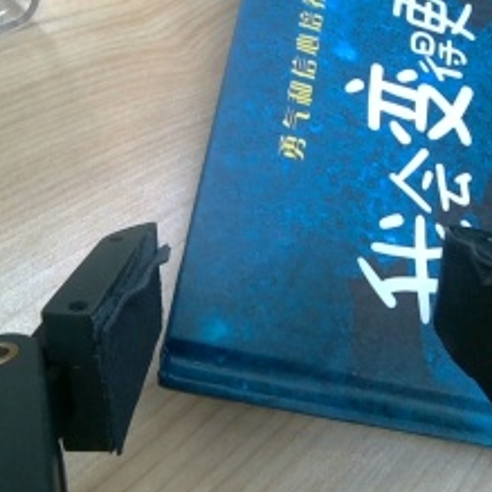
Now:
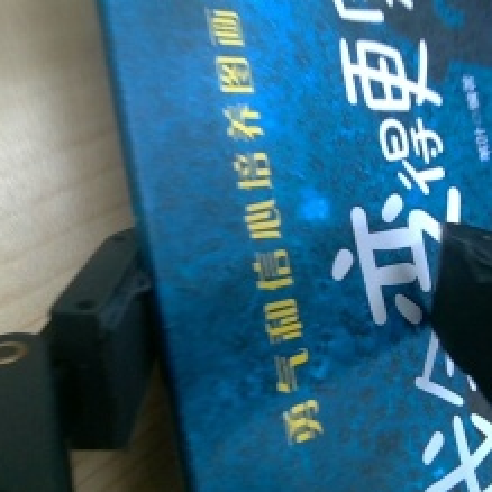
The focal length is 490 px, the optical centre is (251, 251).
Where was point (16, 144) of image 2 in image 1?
[71, 252]
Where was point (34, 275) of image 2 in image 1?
hidden
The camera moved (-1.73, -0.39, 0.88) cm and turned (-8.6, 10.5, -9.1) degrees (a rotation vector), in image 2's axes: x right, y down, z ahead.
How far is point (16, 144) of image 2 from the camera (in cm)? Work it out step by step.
In image 1: (71, 252)
Lens distortion: small
Corrected for the turn = (71, 252) rotated by (8.6, -10.5, 9.1) degrees = (-35, 135)
Shift in x = -35 - 16 = -51 px
Pixels from centre = -35 - 251 = -286 px
Depth = (focal length * move right - pixels from centre * move ahead) / shift = (490 * (-1.73) - (-286) * 0.88) / (-51) = (-847.7 - (-251.68)) / (-51) = -596.02 / (-51) = 11.7 cm
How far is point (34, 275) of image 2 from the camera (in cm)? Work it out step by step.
In image 1: hidden, so can't triangulate
Depth by eye: about 11.4 cm
